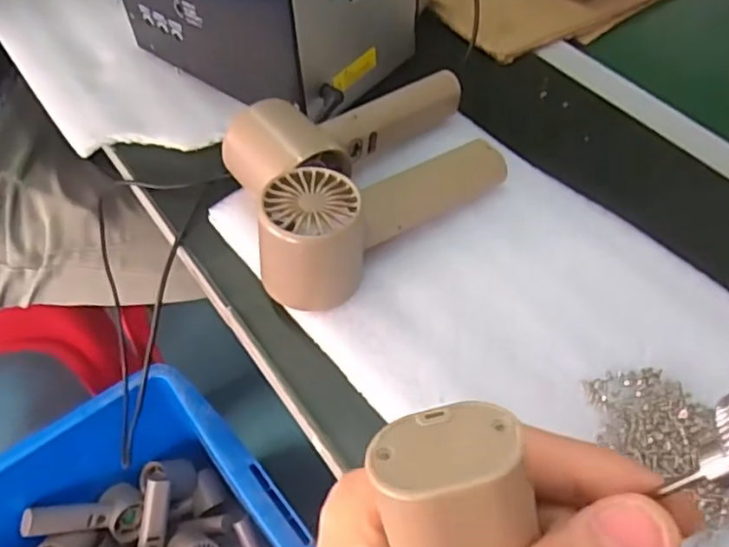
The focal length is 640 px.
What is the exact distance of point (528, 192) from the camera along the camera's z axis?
0.40 meters

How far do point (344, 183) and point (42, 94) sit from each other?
27.4 cm

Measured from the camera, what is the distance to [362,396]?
1.091 ft

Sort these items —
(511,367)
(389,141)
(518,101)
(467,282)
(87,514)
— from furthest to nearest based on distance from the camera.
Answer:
(87,514)
(518,101)
(389,141)
(467,282)
(511,367)

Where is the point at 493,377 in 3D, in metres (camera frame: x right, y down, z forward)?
(0.066, 0.053, 0.326)

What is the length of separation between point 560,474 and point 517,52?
1.354 ft

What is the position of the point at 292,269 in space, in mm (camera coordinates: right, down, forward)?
(-38, -2, 342)

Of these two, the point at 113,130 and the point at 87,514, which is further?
the point at 87,514

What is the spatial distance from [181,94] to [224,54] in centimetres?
5.5

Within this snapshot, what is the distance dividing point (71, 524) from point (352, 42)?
2.296 ft

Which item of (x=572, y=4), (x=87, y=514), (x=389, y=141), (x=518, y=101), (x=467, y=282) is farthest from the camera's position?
(x=87, y=514)

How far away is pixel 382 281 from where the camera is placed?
1.194ft

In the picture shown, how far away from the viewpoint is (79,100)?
45.9 centimetres

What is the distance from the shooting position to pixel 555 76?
0.48 meters

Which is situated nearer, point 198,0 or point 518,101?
point 198,0

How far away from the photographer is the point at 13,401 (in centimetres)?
109.9

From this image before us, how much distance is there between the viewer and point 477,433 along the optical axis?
0.450 feet

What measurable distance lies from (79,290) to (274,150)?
39.1 centimetres

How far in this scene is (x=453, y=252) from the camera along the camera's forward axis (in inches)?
14.86

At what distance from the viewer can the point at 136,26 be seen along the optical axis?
48.4cm

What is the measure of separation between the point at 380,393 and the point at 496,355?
0.06 m

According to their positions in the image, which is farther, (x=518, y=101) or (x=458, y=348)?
(x=518, y=101)

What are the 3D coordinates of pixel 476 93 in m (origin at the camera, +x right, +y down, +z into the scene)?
(0.080, -0.130, 0.461)
